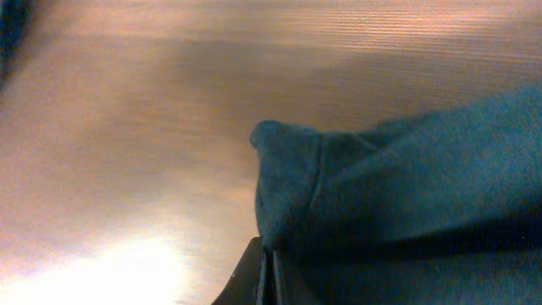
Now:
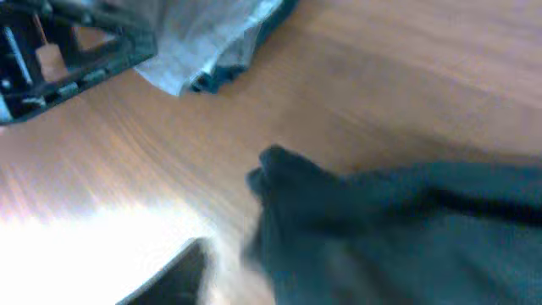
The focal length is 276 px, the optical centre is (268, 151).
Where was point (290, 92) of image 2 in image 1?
[40, 97]
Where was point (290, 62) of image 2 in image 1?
[38, 68]
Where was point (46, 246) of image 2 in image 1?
out of view
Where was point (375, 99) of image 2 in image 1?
[100, 78]
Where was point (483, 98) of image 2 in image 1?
[173, 46]
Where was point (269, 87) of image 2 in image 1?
[24, 98]
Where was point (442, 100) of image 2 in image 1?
[145, 60]
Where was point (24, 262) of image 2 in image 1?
out of view
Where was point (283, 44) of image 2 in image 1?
[31, 52]
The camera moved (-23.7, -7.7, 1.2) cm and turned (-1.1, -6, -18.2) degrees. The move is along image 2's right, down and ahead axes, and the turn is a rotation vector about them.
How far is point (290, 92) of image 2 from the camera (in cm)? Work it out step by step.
Match in image 1: (40, 97)
Lens distortion: small
Corrected for the turn = (40, 97) rotated by (1.1, 6, 18.2) degrees = (110, 36)
Disparity in x = 110 - 290 = -180 px
Pixels from centre = 110 - 268 = -158 px
Depth = (focal length · move right - pixels from centre · move ahead) / disparity = (276 · (-23.7) - (-158) · 1.2) / (-180) = (-6541.2 - (-189.6)) / (-180) = -6351.6 / (-180) = 35.3 cm
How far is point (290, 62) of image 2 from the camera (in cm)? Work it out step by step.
Match in image 1: (38, 68)
Lens distortion: small
Corrected for the turn = (38, 68) rotated by (1.1, 6, 18.2) degrees = (116, 9)
Disparity in x = 116 - 290 = -174 px
Pixels from centre = 116 - 268 = -152 px
Depth = (focal length · move right - pixels from centre · move ahead) / disparity = (276 · (-23.7) - (-152) · 1.2) / (-174) = (-6541.2 - (-182.4)) / (-174) = -6358.8 / (-174) = 36.5 cm
